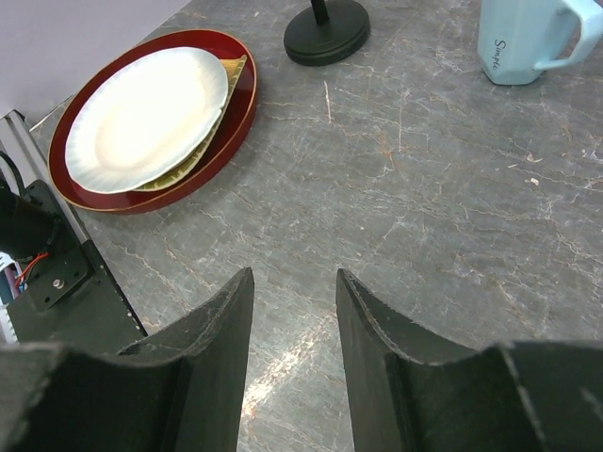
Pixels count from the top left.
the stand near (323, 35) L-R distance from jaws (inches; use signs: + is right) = +1.4
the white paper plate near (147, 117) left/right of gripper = left
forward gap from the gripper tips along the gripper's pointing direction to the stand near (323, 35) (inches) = 15.7
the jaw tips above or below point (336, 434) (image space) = above
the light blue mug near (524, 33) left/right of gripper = right
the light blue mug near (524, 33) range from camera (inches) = 12.1
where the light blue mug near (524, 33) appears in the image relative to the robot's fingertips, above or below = above
